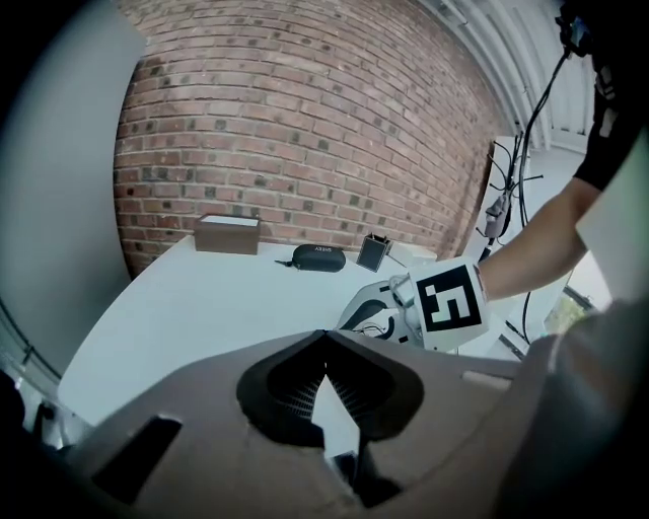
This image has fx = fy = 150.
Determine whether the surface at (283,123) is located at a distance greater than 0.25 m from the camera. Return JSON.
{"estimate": true}
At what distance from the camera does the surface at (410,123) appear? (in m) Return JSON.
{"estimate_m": 0.524}
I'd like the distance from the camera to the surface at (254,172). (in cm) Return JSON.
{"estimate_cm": 46.4}
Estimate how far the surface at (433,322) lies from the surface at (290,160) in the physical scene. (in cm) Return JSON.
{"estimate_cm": 58.3}
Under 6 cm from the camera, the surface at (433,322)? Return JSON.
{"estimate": false}
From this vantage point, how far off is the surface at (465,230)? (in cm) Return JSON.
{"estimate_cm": 103.6}
